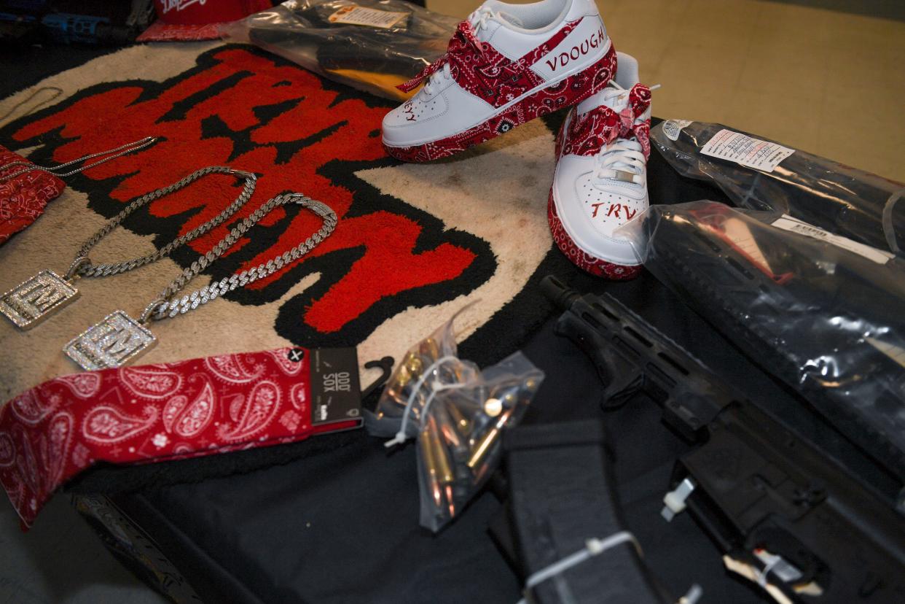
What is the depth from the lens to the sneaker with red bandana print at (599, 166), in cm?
93.5
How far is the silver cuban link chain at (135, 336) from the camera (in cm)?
89.0
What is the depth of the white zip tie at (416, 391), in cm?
68.4
